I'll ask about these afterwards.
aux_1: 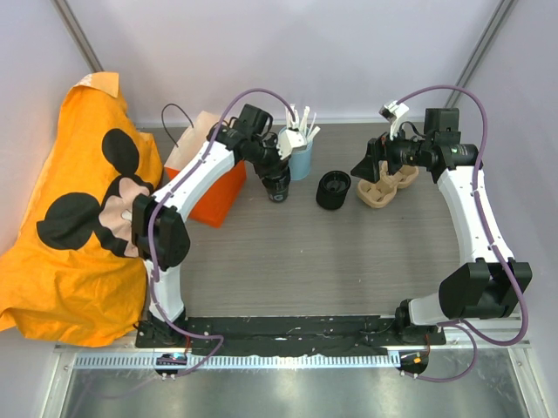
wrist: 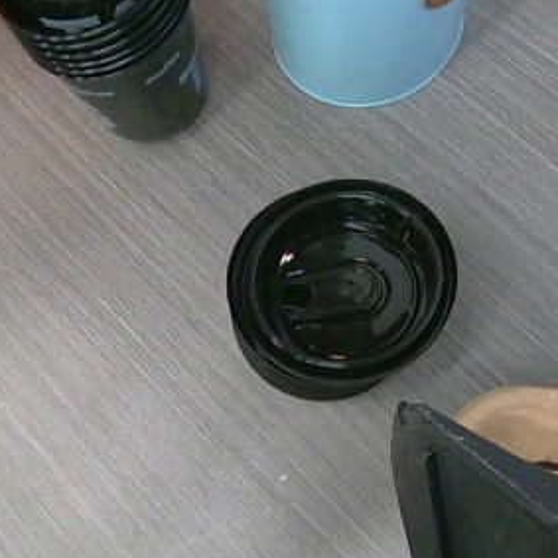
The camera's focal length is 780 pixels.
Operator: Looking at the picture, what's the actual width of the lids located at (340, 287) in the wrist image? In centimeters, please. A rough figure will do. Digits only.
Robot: 9
